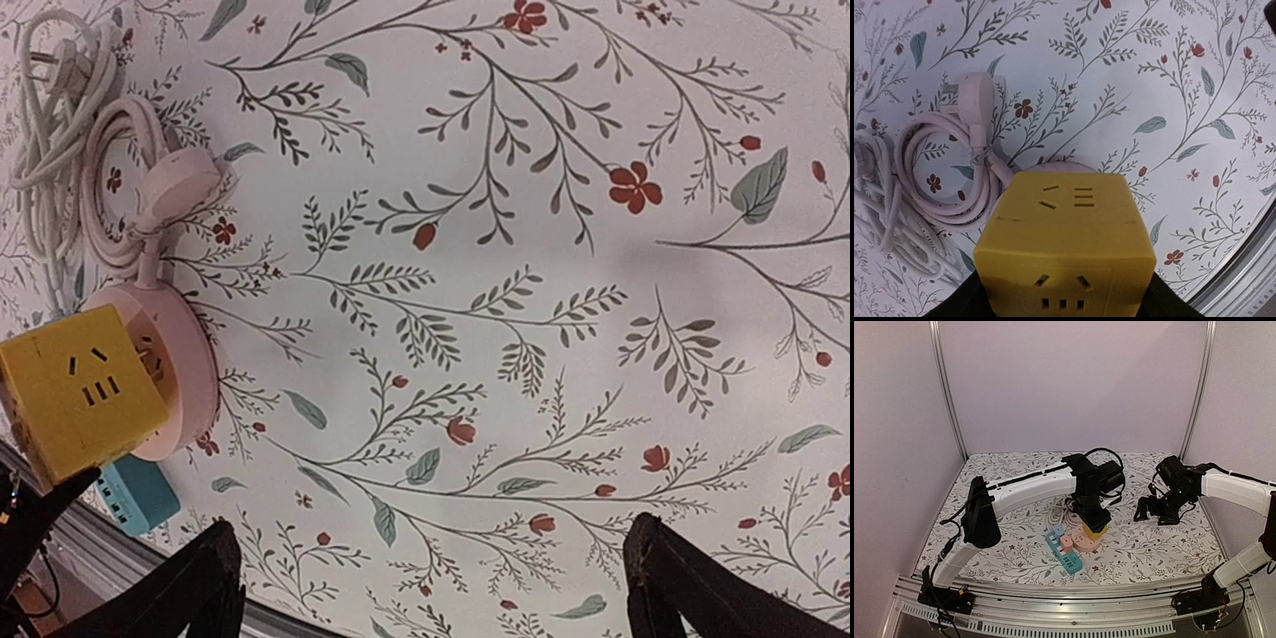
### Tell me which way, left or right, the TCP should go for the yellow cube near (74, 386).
left

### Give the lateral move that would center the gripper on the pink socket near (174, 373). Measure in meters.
0.122 left

